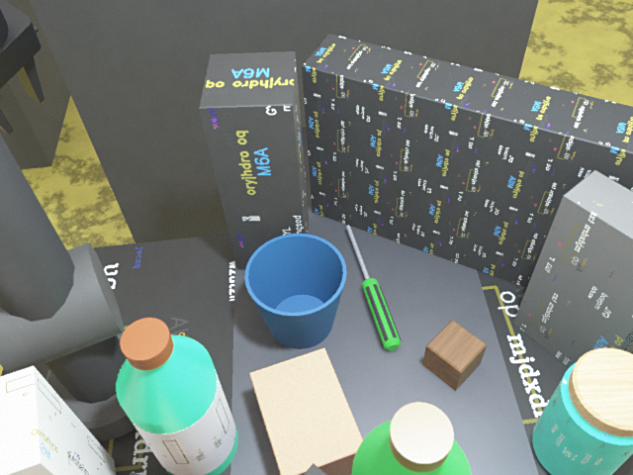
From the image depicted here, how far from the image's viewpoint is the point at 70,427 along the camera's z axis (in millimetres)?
404

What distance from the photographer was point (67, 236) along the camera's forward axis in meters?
1.572

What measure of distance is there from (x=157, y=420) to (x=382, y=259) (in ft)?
0.983

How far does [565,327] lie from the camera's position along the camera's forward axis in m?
0.503

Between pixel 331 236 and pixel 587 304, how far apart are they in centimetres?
26.5

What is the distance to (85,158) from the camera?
5.782 feet

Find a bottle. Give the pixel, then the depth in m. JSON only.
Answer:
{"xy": [175, 400], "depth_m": 0.385}

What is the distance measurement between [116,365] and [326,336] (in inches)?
7.40

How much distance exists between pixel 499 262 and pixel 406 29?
1.282 ft

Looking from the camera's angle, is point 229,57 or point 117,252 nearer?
point 229,57

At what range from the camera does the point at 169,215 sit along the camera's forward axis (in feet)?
3.421

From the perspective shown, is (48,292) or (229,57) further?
(229,57)

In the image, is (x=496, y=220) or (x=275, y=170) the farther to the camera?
(x=496, y=220)

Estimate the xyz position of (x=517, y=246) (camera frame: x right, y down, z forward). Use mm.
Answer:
(185, 9, 550)

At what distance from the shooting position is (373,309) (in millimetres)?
560

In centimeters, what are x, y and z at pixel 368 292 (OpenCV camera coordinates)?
(4.9, 5.2, 57.1)

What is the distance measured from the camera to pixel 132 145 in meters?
0.918

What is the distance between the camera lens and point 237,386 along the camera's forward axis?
53.1 cm

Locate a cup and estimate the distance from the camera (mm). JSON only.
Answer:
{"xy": [297, 287], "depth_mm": 580}
